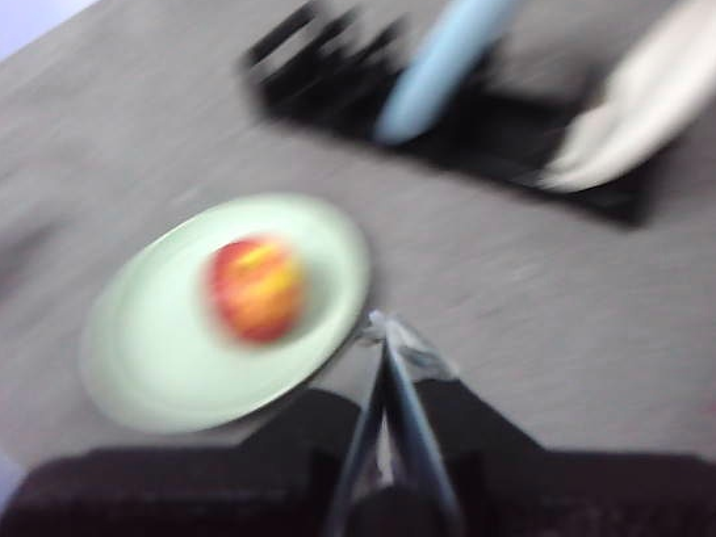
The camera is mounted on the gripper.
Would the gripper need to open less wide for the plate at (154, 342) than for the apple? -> no
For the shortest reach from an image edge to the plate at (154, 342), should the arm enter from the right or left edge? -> left
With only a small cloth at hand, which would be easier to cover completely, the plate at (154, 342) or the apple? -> the apple
